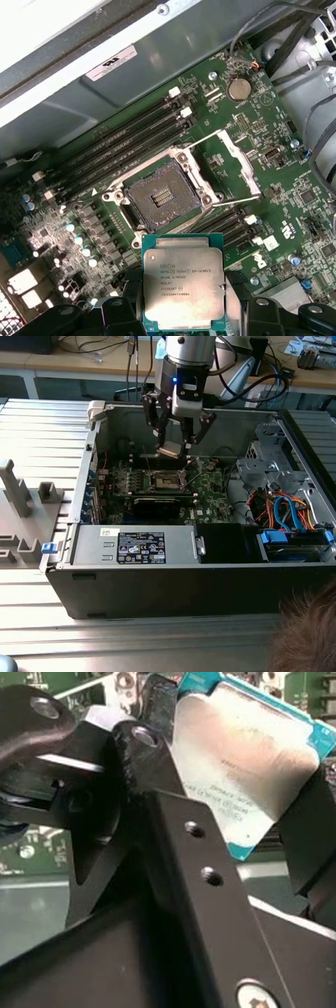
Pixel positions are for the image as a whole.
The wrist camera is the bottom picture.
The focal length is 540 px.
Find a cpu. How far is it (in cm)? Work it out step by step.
Location: (246, 758)
Edges: (173, 734), (294, 798)
Apparent size = √((294 - 173)² + (798 - 734)²) = 137 px
Physical size ≈ 3.7 cm
Distance from the camera = focal length · physical size / apparent size = 540 · 3.7 / 137 = 14.6 cm
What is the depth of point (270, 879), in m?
0.312
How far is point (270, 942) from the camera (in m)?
0.084
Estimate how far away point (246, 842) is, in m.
0.149
